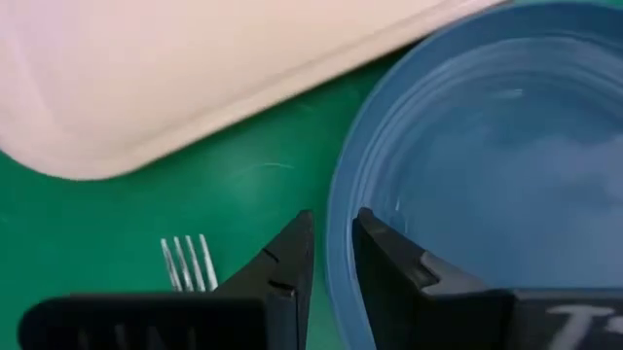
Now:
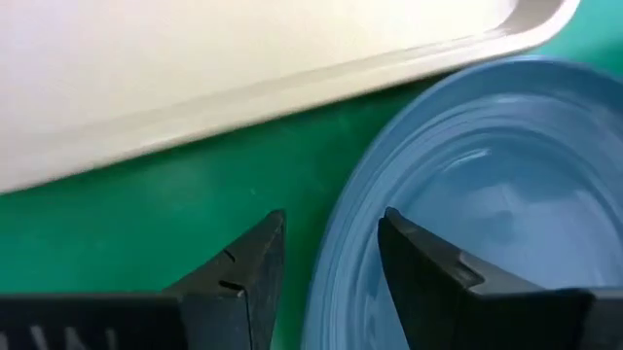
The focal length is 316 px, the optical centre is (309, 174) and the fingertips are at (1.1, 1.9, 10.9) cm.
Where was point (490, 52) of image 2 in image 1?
[469, 10]
